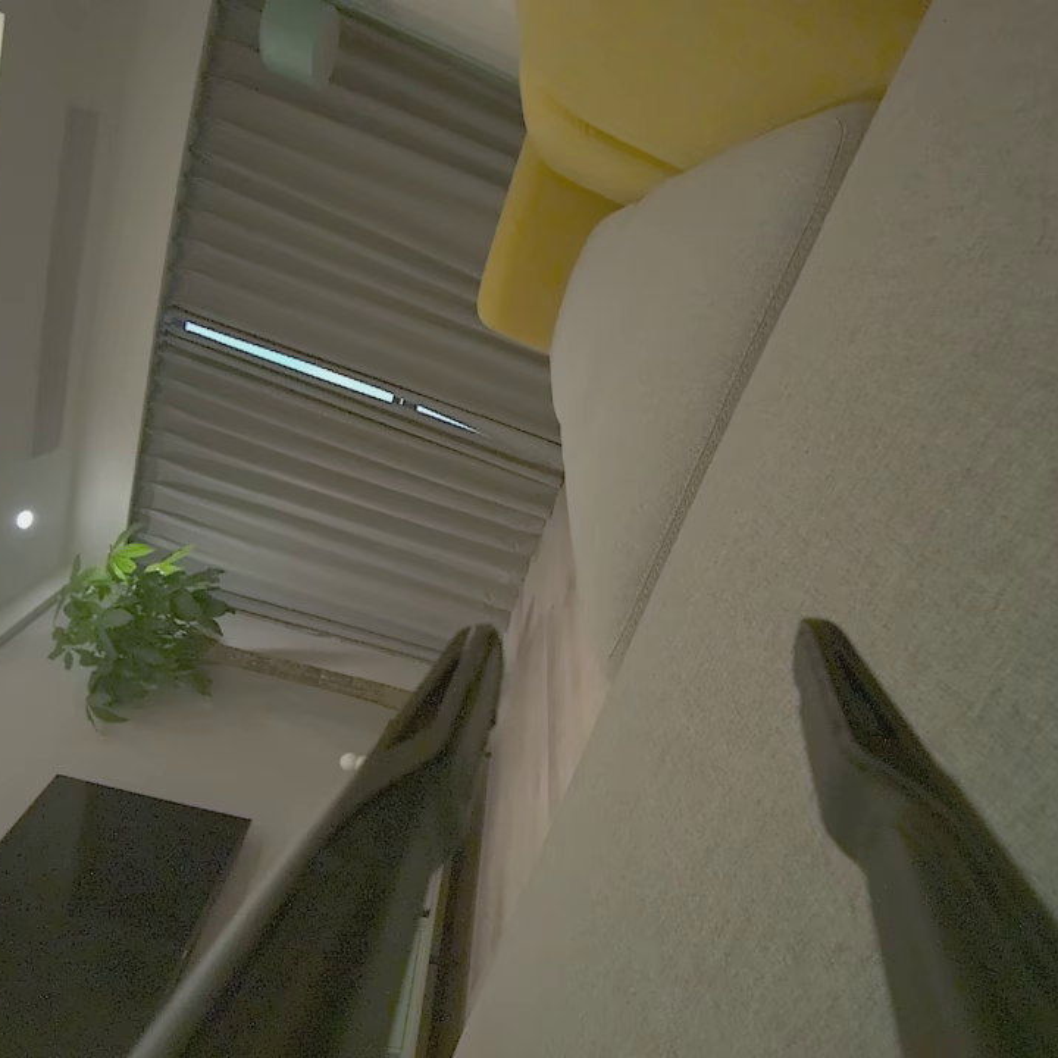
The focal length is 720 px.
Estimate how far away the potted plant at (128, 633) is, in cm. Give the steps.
Physical size ≈ 76.4 cm
Edges: (71, 669), (220, 577)
Size in the image = √((220 − 71)² + (669 − 577)²) = 175 px
Distance from the camera = focal length × physical size / size in the image = 720 × 76.4 / 175 = 314.3 cm
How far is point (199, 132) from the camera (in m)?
3.064
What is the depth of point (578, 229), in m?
2.549
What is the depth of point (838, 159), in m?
0.538
